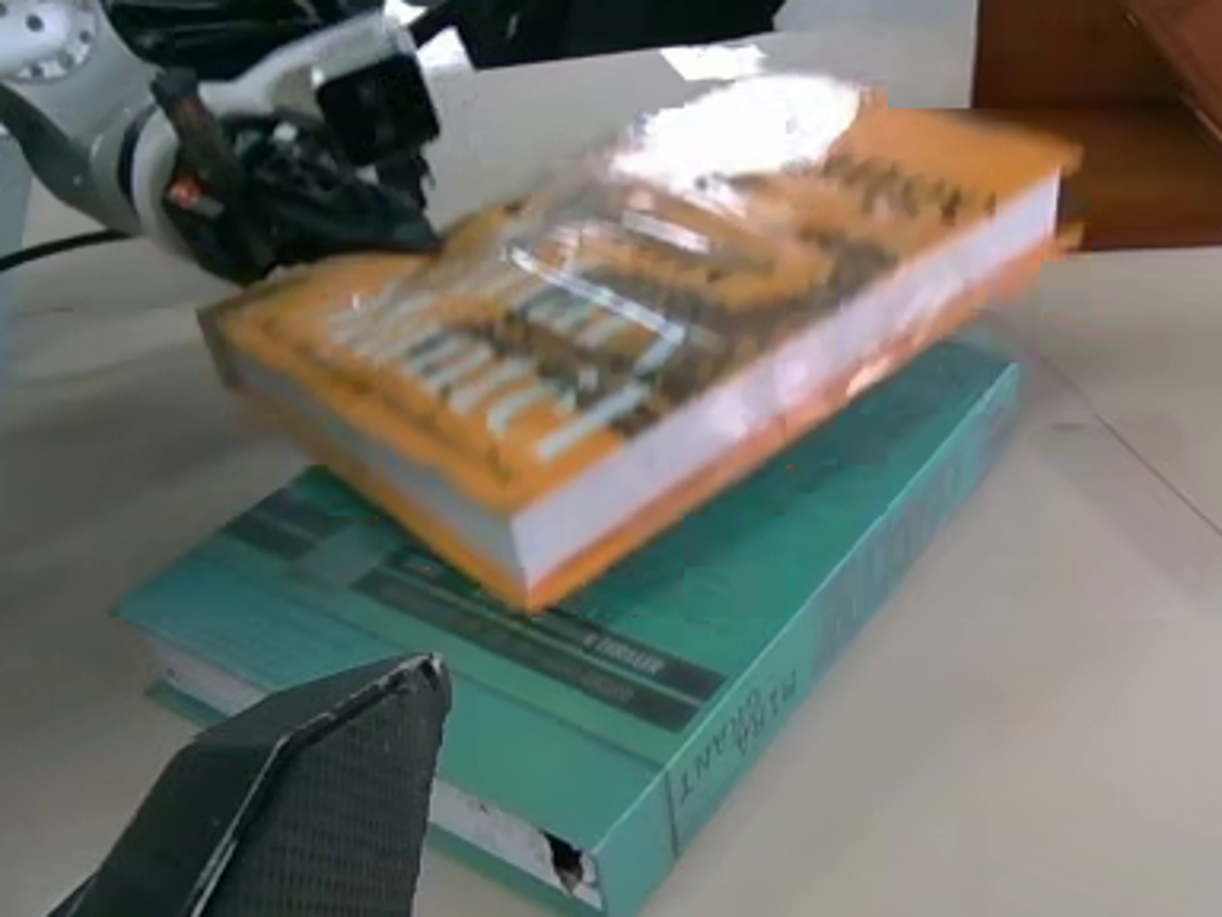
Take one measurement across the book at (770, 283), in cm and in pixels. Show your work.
Actual size ~ 24.7 cm
Endpoints: (342, 473), (1070, 152)
Size in pixels = sqrt((1070 - 342)**2 + (473 - 152)**2) = 796 px
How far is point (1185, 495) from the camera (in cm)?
41.5
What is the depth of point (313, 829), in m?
0.076
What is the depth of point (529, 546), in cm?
29.8
